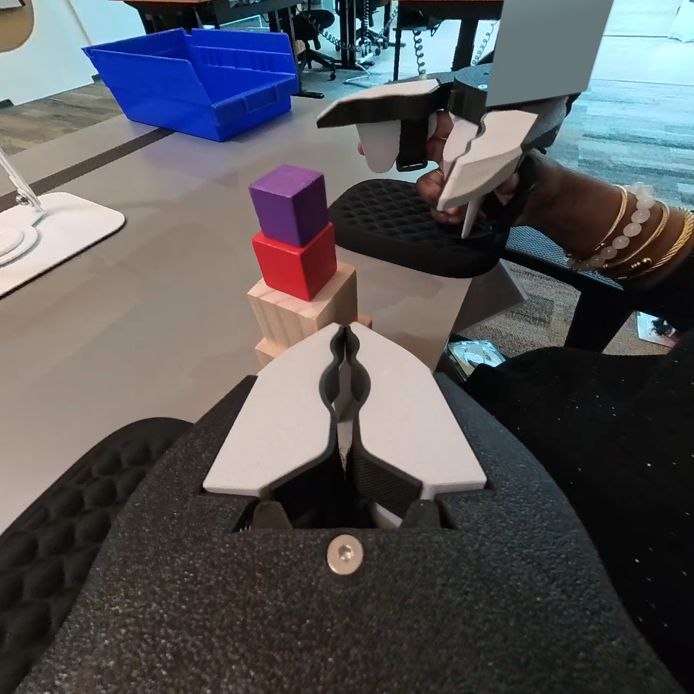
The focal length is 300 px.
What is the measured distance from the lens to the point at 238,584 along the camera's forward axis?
47 millimetres

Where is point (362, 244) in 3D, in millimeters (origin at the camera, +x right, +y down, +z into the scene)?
(15, -100, 294)

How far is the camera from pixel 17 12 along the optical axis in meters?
0.260

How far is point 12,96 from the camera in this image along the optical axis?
3092 millimetres

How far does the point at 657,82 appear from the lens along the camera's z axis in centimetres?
272.4

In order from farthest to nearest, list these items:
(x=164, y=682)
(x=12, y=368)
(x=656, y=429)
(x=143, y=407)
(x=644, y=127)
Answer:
(x=644, y=127), (x=12, y=368), (x=143, y=407), (x=656, y=429), (x=164, y=682)

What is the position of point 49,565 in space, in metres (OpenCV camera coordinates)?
(-0.137, 0.101, 0.138)

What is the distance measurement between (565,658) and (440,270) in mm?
263

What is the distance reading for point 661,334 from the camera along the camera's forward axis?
1.070m

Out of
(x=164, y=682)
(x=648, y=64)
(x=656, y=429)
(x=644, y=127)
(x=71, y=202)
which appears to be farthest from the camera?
(x=648, y=64)

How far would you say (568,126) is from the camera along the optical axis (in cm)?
222.9

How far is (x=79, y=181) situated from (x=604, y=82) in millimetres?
4297

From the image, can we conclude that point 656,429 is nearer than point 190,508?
No

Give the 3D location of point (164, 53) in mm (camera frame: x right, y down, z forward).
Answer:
(-362, -586, 595)

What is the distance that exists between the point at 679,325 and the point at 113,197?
25.56 inches

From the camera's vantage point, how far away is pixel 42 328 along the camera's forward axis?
255mm

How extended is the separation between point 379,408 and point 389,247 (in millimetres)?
230

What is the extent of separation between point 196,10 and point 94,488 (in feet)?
8.830

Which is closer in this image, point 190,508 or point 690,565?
point 190,508

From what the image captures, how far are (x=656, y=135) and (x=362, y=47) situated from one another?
3.018m

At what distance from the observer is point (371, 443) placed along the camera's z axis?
7.3 centimetres

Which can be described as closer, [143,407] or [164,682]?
[164,682]

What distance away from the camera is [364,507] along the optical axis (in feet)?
0.536
